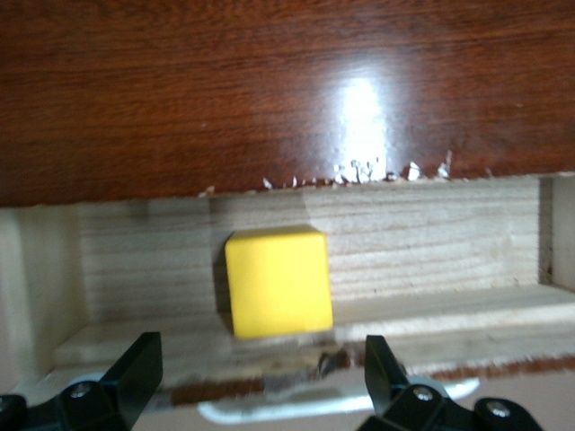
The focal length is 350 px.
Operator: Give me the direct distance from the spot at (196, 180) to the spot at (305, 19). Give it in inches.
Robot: 2.8 in.
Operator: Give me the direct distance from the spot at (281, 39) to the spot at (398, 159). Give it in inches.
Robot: 2.5 in.
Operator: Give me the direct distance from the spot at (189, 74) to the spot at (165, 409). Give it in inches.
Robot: 5.5 in.
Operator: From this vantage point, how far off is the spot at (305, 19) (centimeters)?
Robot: 12.7 cm.
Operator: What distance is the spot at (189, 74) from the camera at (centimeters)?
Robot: 12.6 cm.
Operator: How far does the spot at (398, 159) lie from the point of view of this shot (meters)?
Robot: 0.133 m.
